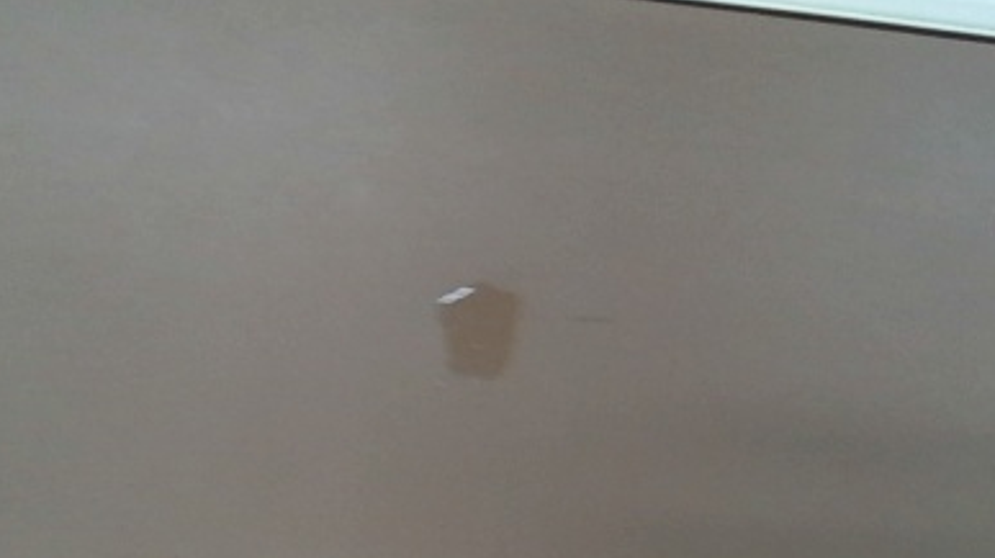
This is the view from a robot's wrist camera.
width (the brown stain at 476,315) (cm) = 4.5
